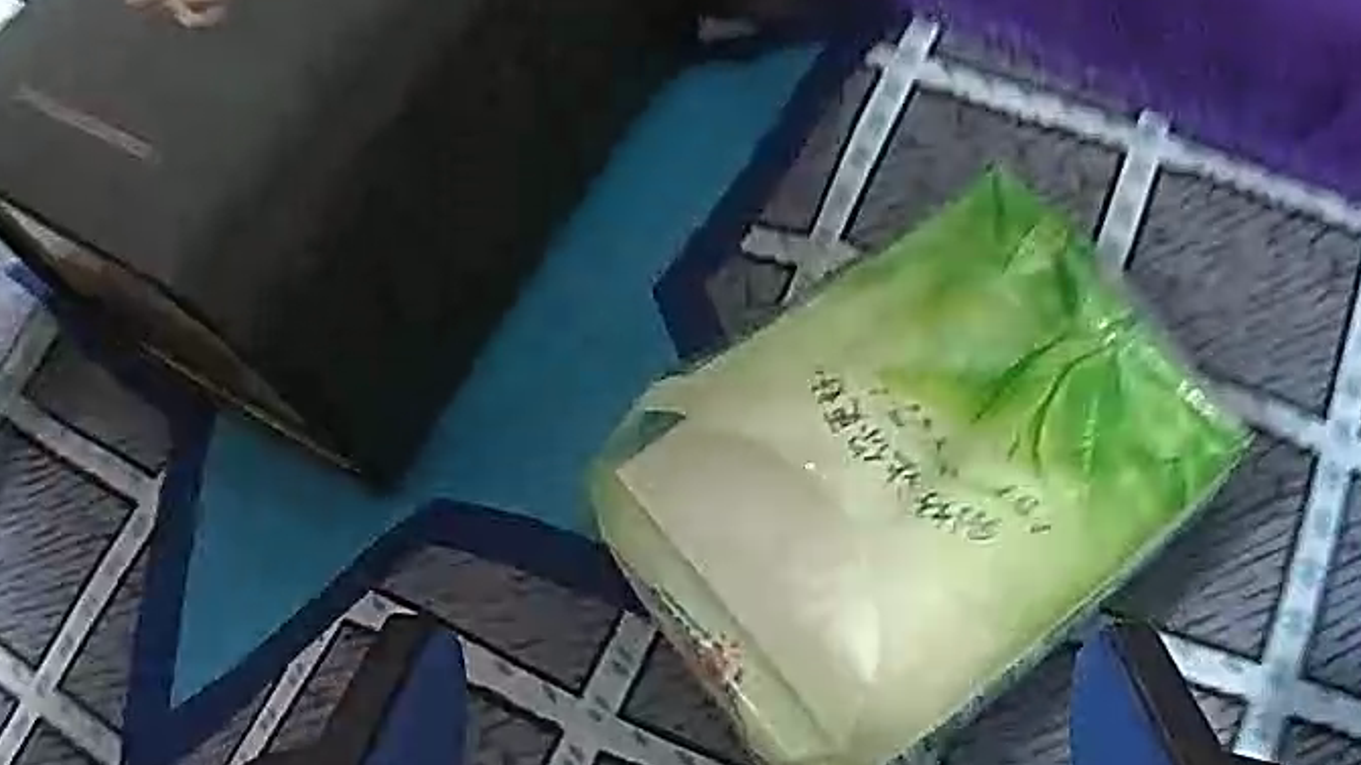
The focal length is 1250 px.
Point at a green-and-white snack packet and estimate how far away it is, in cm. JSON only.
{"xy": [895, 496], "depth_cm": 14.9}
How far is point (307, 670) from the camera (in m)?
0.17
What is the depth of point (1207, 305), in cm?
18.6
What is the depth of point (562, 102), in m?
0.18
